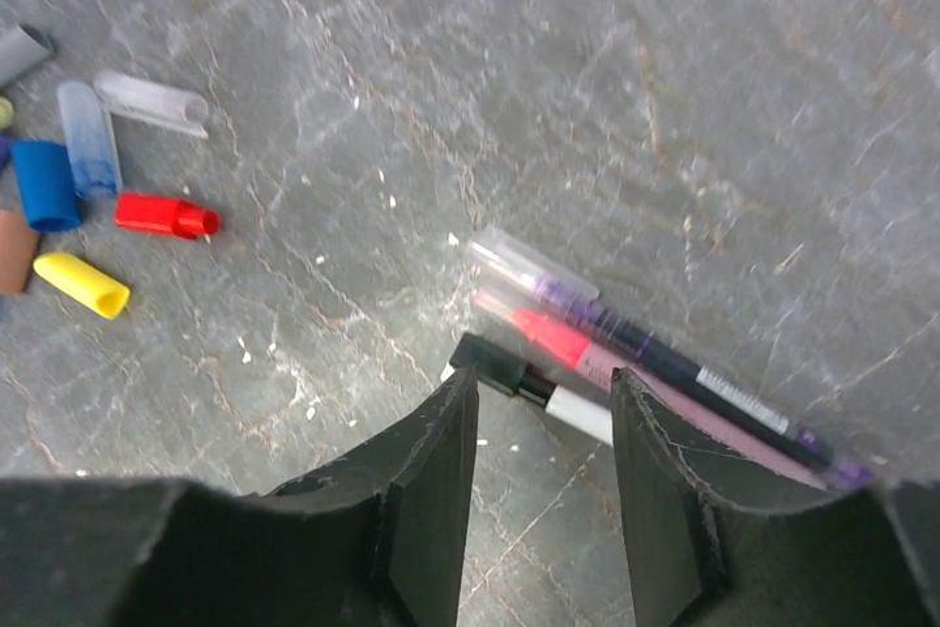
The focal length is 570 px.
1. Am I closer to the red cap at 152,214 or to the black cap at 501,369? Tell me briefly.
The black cap sits closer.
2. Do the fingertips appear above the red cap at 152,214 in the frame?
No.
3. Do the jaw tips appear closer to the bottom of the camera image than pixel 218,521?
No.
